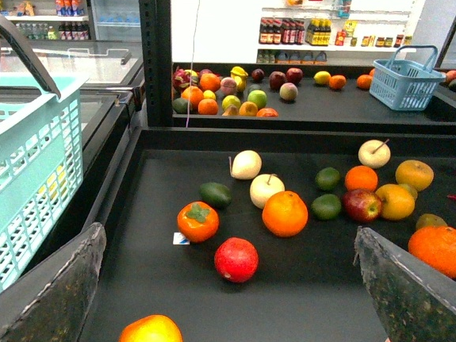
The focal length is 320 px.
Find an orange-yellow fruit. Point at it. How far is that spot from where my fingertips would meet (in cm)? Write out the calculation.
Where the fingertips would meet: at (229, 235), depth ≈ 10.2 cm
Orange-yellow fruit: at (151, 336), depth ≈ 43.1 cm
Ahead = object depth - fingertip depth = 43.1 - 10.2 = 32.9 cm
Right of the fingertips ≈ -7.8 cm
Down from the fingertips ≈ 20.9 cm
Total distance = √(ahead² + right² + down²) = √(32.9² + (-7.8)² + 20.9²) = 39.7 cm
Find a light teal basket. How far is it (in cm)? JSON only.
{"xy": [4, 182], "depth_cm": 33.0}
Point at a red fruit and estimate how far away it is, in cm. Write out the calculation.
Pixel: (235, 258)
Edges: (221, 244), (252, 276)
Apparent size = √((252 - 221)² + (276 - 244)²) = 45 px
Actual size ≈ 7.9 cm
Distance = focal length · actual size / apparent size = 320 · 7.9 / 45 = 56.2 cm
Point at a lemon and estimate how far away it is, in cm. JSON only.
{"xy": [321, 78], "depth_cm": 168.1}
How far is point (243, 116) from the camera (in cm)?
111.3
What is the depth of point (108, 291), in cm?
57.4
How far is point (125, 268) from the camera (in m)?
0.618
